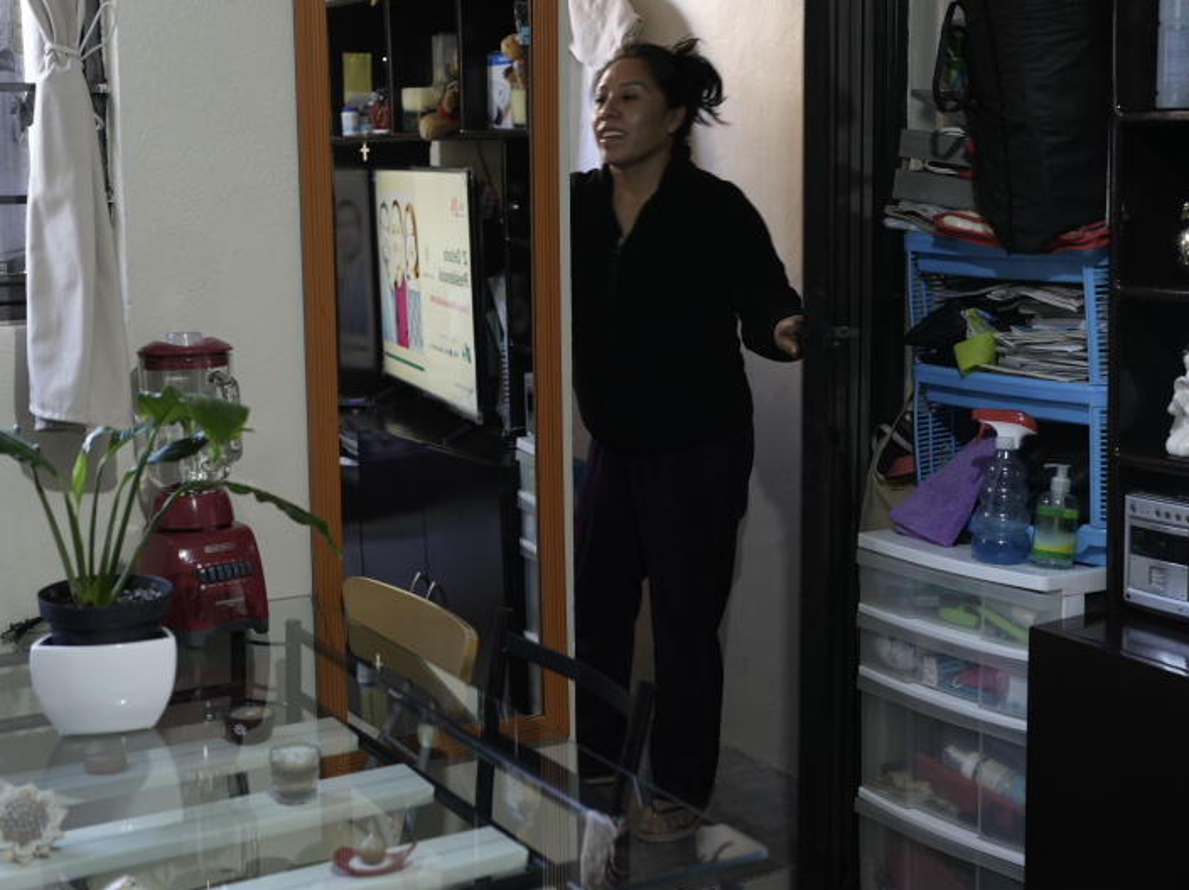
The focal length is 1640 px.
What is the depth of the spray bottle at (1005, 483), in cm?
285.7
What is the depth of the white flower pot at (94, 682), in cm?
212.7
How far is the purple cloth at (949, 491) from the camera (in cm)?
296.5
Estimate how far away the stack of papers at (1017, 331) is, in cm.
294.1
